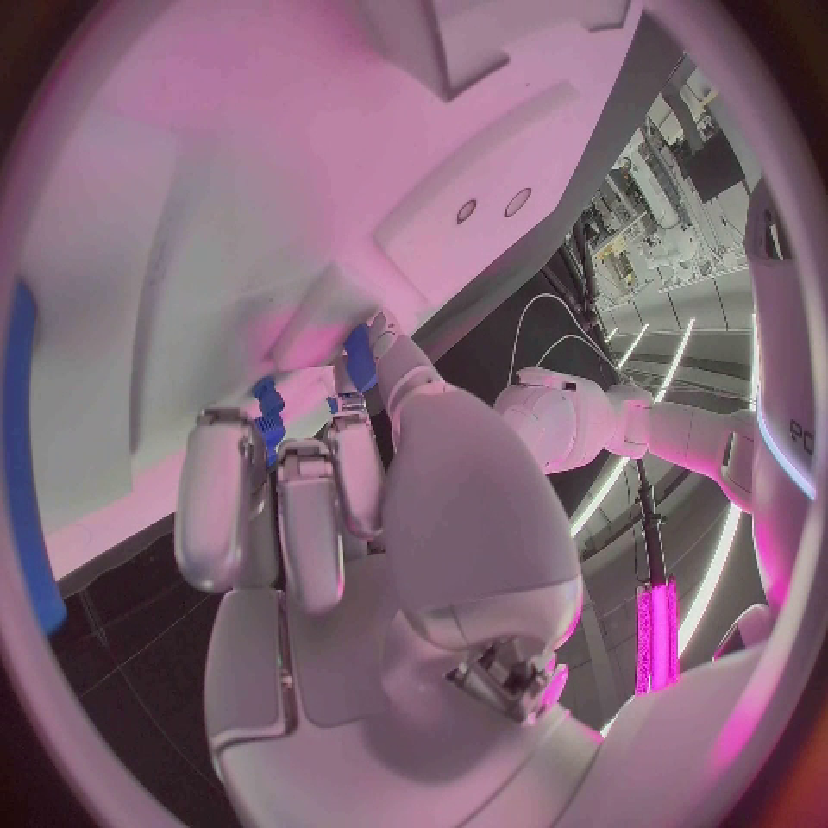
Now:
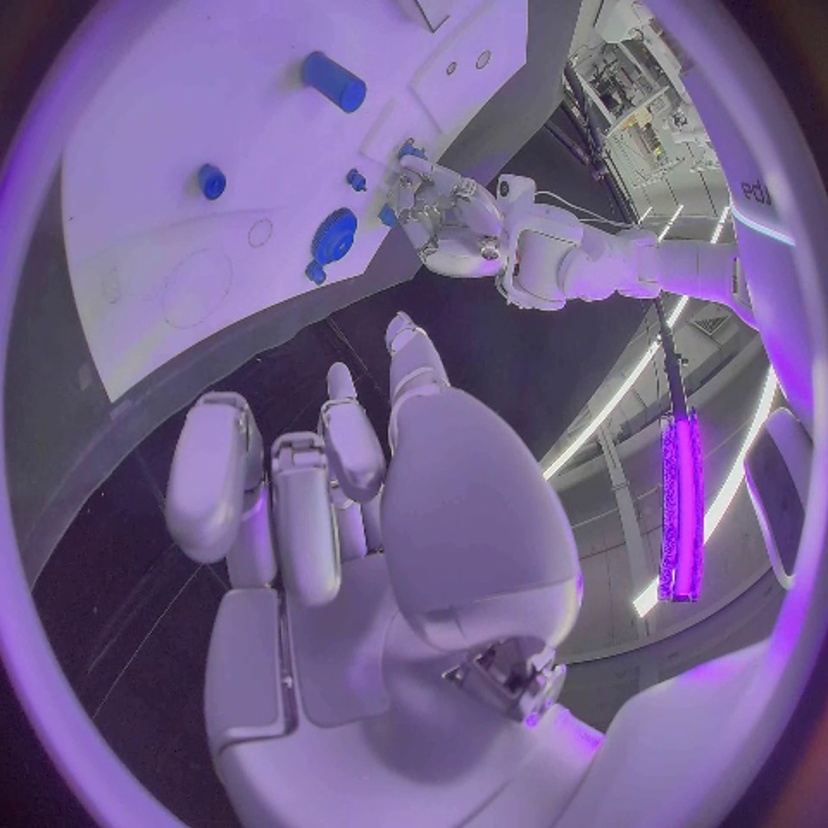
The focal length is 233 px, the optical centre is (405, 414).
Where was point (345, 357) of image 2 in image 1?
hidden
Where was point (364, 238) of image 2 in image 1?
[306, 422]
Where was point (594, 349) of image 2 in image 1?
[563, 488]
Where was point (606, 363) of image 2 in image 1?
[574, 500]
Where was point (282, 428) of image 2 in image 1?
hidden
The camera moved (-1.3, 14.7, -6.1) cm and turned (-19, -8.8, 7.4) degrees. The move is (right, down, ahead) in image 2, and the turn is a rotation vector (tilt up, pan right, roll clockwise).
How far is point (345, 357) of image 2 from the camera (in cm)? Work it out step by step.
In image 1: hidden, so can't triangulate
Depth ≈ 88.3 cm
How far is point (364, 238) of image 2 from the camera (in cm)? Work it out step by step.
In image 1: (306, 422)
Lens distortion: too large to triangulate
Depth ≈ 30.7 cm
